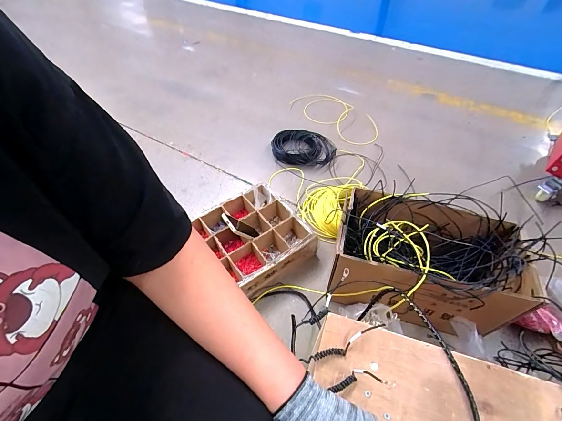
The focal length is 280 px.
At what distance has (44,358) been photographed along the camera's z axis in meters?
0.177

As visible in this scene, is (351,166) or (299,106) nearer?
(351,166)

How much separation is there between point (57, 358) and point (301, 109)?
4.491 feet

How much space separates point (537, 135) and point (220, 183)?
4.691 ft

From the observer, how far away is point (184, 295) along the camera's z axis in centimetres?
28.4

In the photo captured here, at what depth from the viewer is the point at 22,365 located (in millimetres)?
161

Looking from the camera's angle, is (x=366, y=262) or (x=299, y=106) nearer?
(x=366, y=262)

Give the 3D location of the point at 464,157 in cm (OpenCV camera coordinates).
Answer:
(76.0, -21.9, 114.0)

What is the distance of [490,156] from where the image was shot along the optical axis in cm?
108.7

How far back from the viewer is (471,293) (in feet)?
1.697

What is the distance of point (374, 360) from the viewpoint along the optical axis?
0.405m

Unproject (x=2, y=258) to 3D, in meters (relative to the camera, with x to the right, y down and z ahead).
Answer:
(-0.154, 0.026, 0.152)

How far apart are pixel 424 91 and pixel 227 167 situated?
119.7 centimetres

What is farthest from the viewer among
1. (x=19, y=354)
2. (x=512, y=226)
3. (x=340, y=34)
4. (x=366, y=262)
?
(x=340, y=34)

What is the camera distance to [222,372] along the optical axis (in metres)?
0.278

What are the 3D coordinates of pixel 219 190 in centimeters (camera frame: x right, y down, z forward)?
(-23.1, -7.5, 103.1)

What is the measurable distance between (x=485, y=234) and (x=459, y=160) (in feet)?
1.967

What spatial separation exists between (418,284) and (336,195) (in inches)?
15.68

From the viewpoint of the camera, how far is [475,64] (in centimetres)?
178.0

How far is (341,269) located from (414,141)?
88.4 cm

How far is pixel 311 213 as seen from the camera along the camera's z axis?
96.0 cm

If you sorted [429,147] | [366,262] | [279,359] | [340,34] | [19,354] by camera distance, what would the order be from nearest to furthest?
[19,354] < [279,359] < [366,262] < [429,147] < [340,34]

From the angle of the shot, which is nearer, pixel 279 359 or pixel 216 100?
pixel 279 359
